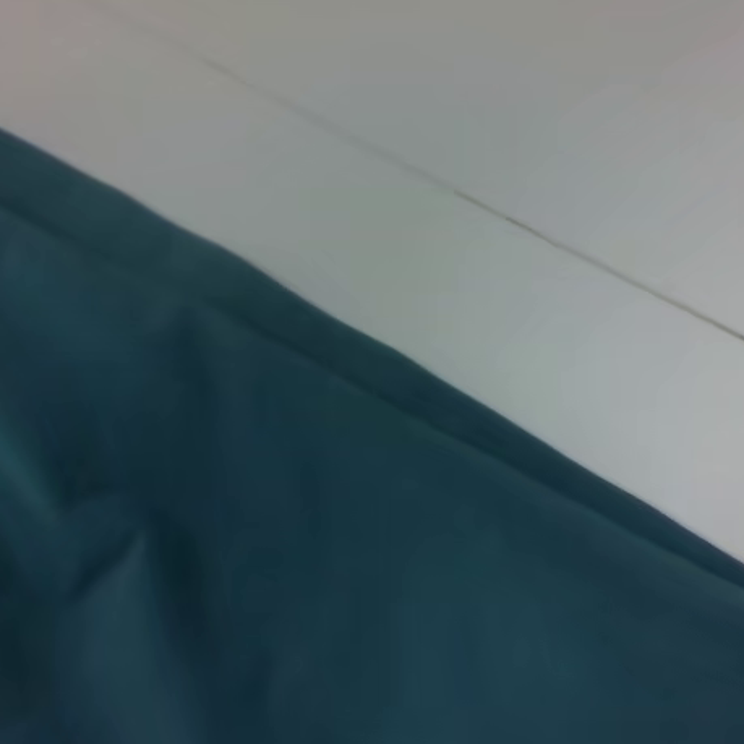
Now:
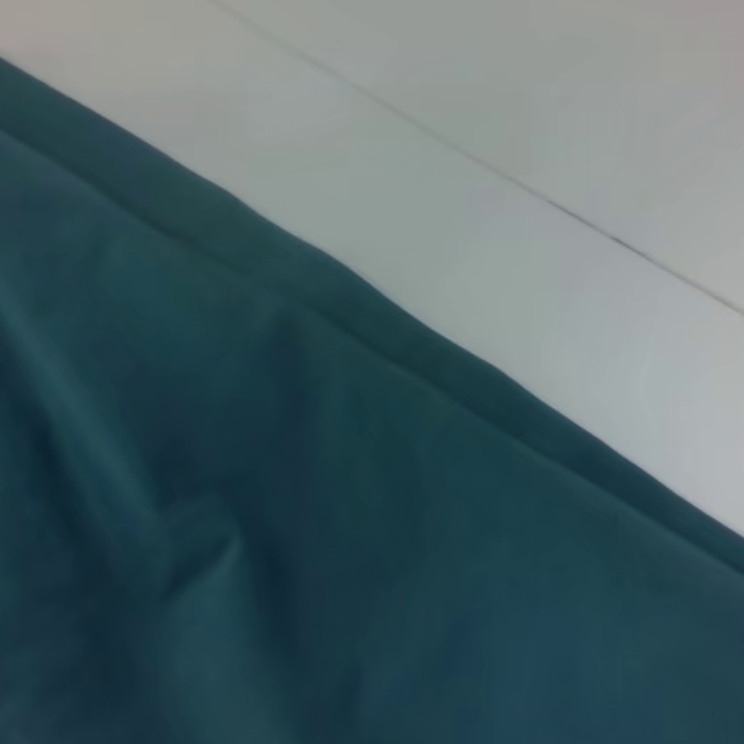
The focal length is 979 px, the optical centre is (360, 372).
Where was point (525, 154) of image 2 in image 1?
[427, 143]
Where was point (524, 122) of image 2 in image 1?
[425, 111]
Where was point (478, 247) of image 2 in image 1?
[383, 235]
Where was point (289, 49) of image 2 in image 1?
[191, 50]
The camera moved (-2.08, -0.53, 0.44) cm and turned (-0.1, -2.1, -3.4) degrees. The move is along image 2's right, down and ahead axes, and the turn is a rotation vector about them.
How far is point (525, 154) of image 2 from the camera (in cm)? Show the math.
Match in image 1: (427, 143)
Lens distortion: small
Corrected for the turn = (427, 143) rotated by (0.1, 2.1, 3.4) degrees = (477, 146)
Parallax in x = 477 − 525 = -48 px
Pixels from centre = 477 − 360 = 117 px
Depth = (focal length × move right − pixels from centre × move ahead) / parallax = (979 × (-2.08) − 117 × 0.44) / (-48) = (-2036.32 − 51.48) / (-48) = -2087.8 / (-48) = 43.5 cm
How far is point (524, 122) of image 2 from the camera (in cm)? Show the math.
Match in image 1: (425, 111)
Lens distortion: small
Corrected for the turn = (425, 111) rotated by (0.1, 2.1, 3.4) degrees = (477, 114)
Parallax in x = 477 − 524 = -47 px
Pixels from centre = 477 − 360 = 117 px
Depth = (focal length × move right − pixels from centre × move ahead) / parallax = (979 × (-2.08) − 117 × 0.44) / (-47) = (-2036.32 − 51.48) / (-47) = -2087.8 / (-47) = 44.4 cm
